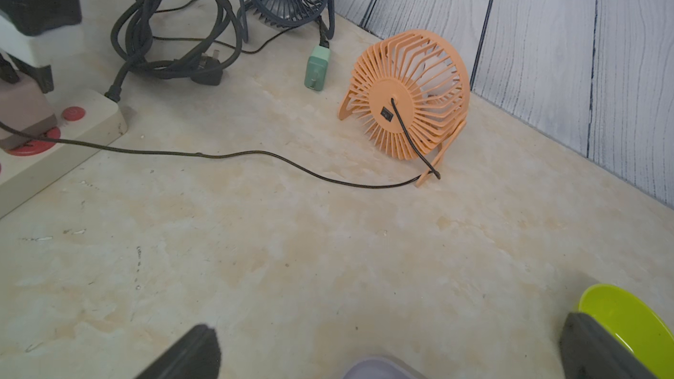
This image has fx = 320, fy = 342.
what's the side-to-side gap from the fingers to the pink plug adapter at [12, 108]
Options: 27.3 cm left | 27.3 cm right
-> 27.3 cm left
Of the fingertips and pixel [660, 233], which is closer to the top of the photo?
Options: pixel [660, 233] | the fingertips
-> pixel [660, 233]
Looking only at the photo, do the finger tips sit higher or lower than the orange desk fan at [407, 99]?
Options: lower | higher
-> lower
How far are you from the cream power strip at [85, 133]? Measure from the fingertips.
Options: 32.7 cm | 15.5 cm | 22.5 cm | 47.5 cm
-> 32.7 cm
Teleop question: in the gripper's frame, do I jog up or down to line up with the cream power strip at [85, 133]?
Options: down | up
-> down
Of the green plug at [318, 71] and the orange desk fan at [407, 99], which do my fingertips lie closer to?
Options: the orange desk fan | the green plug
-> the orange desk fan
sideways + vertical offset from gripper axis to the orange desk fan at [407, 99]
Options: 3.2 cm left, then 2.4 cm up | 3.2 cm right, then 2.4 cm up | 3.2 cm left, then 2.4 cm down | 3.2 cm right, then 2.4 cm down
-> 3.2 cm right, then 2.4 cm down
